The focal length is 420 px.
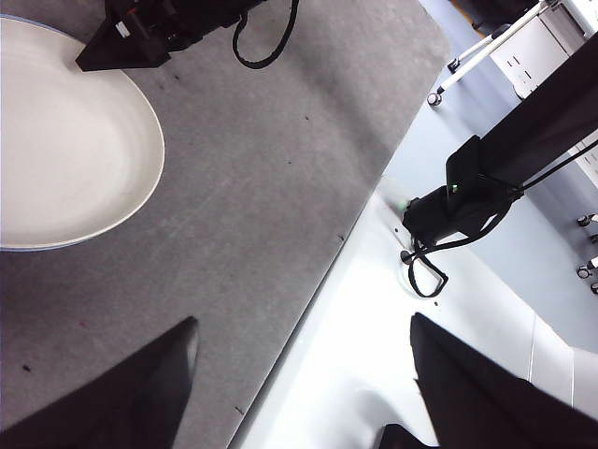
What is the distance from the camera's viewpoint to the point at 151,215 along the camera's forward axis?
1.219 feet

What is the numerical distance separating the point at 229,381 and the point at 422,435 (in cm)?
22.9

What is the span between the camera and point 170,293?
13.97 inches

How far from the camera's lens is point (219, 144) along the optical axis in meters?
0.44

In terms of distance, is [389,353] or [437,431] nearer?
[437,431]

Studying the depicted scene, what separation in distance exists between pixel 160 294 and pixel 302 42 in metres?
0.41

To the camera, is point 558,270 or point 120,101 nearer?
point 120,101

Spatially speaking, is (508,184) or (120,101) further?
(508,184)

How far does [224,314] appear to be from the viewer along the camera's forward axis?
37.5cm

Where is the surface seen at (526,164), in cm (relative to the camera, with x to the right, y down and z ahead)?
(22.1, -6.1, 42.7)

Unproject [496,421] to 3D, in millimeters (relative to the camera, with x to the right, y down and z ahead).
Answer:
(34, 35, 75)

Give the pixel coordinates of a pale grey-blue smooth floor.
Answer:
[523, 235]

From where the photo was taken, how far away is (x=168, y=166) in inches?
15.74

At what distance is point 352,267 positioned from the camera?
1.594 feet

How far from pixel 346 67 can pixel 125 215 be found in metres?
0.43

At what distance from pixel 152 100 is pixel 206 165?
0.261 feet

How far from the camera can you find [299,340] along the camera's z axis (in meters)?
0.41

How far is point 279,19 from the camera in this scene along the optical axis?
58.4 cm
